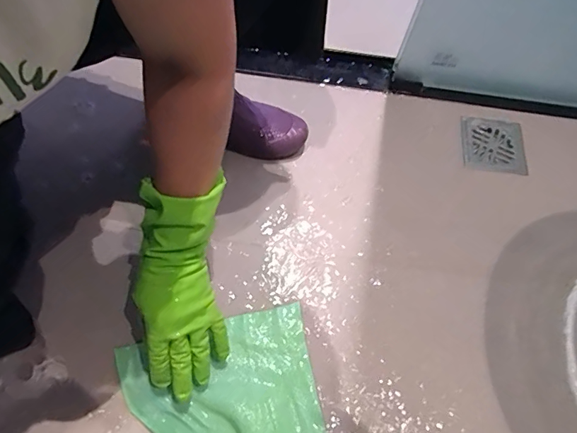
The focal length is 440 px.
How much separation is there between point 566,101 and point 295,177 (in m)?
0.458

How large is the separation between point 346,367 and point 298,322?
80 millimetres

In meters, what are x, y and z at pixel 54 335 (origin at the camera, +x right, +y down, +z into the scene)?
(-0.283, 0.144, 0.526)

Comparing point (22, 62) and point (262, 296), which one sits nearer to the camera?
point (22, 62)

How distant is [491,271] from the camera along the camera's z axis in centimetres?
59.9

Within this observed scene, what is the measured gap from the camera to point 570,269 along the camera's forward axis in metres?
0.595

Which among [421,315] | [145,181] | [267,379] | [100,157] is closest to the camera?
[145,181]

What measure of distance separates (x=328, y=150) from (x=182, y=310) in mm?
341

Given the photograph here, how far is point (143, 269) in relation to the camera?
44.3 cm

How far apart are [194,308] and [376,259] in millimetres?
272

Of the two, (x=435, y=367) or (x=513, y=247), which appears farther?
(x=513, y=247)

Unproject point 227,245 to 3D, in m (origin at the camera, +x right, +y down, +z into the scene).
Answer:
(-0.085, 0.040, 0.603)

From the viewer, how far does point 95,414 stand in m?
0.501

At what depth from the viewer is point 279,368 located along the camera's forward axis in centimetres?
53.0

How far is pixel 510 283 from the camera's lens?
590 mm

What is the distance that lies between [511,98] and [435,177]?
0.213m

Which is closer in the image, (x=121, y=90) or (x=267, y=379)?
(x=267, y=379)

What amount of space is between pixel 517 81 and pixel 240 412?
0.637 meters

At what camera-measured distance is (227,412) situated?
50.4 centimetres

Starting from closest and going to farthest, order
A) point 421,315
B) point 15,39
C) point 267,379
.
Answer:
point 15,39 → point 267,379 → point 421,315

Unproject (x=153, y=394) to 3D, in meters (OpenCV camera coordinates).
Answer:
(-0.158, 0.208, 0.510)

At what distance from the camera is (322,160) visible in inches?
26.04

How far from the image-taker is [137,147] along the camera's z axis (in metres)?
0.643
